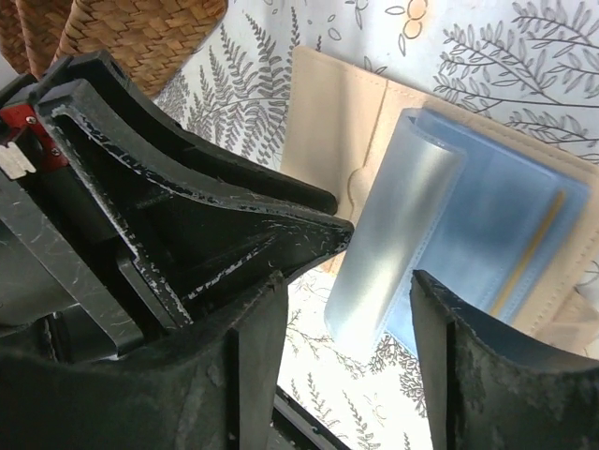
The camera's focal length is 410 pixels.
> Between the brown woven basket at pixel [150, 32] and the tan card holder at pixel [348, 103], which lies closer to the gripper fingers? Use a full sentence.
Weighing the brown woven basket at pixel [150, 32] against the tan card holder at pixel [348, 103], the one closer to the hand is the tan card holder.
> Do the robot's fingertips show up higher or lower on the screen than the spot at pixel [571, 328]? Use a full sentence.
The robot's fingertips are higher in the shot.
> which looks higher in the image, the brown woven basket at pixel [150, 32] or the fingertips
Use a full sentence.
The brown woven basket at pixel [150, 32] is higher in the image.
